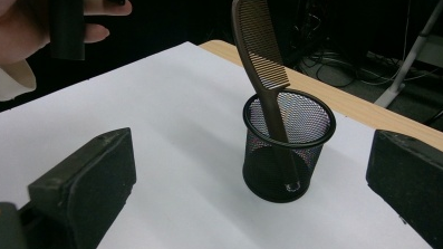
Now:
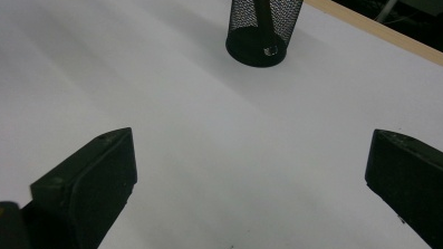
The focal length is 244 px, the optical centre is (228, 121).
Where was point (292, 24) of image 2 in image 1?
[314, 161]
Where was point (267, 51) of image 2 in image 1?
[288, 187]
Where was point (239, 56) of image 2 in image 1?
[257, 190]
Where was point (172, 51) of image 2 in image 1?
[185, 186]
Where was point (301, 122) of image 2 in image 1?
out of view
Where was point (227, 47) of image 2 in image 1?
[244, 176]
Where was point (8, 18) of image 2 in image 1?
[29, 154]
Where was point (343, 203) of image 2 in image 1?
out of view
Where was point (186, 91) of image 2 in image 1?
[200, 244]
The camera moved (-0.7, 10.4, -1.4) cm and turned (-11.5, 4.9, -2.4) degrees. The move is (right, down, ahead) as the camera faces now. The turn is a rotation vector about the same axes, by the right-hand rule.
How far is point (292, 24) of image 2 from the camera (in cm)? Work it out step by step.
In image 1: (314, 161)
Lens distortion: small
Corrected for the turn = (314, 161) rotated by (11.5, -4.9, 2.4) degrees = (289, 114)
Parallax in y = 114 - 24 = 90 px
Pixels from centre = 114 - 121 = -7 px
Depth = (focal length * move down - pixels from centre * move ahead) / parallax = (244 * 10.4 - (-7) * (-1.4)) / 90 = (2537.6 - 9.8) / 90 = 2527.8 / 90 = 28.1 cm
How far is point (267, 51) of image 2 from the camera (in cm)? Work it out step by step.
In image 1: (288, 187)
Lens distortion: small
Corrected for the turn = (288, 187) rotated by (11.5, -4.9, 2.4) degrees = (263, 138)
Parallax in y = 138 - 51 = 87 px
Pixels from centre = 138 - 121 = 17 px
Depth = (focal length * move down - pixels from centre * move ahead) / parallax = (244 * 10.4 - 17 * (-1.4)) / 87 = (2537.6 - (-23.8)) / 87 = 2561.4 / 87 = 29.4 cm
